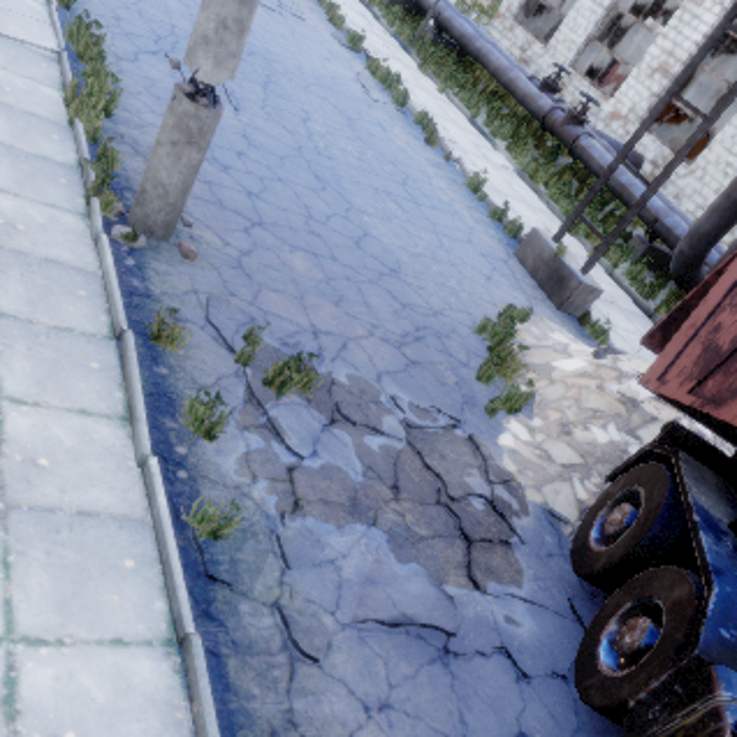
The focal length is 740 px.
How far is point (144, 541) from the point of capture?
15.5 feet

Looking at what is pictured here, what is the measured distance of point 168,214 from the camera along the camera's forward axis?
26.0 ft

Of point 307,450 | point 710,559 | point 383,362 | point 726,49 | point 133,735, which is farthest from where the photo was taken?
point 726,49

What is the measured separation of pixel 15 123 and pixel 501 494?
21.6 ft

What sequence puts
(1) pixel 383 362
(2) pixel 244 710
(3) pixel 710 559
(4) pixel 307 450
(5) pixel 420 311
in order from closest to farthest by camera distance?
(2) pixel 244 710, (3) pixel 710 559, (4) pixel 307 450, (1) pixel 383 362, (5) pixel 420 311

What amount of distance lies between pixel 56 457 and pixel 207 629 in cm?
161

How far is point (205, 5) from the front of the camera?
7222 millimetres

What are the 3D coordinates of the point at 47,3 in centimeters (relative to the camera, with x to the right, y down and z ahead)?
(-491, -538, 1196)

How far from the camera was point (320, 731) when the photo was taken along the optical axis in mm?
4285

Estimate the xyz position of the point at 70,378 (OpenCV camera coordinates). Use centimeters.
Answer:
(-232, 8, 561)

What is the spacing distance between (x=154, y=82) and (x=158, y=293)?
5815 mm

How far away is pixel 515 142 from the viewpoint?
22864mm

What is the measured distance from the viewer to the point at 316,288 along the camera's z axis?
9259 mm

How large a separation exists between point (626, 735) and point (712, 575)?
134 cm

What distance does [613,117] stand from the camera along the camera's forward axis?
91.1 feet

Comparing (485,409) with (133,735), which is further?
(485,409)

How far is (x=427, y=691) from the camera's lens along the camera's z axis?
504cm

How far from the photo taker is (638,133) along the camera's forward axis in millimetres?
13710

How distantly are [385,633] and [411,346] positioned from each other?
185 inches

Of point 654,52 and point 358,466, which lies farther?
point 654,52

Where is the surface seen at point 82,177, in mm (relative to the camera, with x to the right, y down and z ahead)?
(-3134, -2021, 8274)

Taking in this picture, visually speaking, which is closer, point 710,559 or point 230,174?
point 710,559

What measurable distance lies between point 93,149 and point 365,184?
5475 millimetres
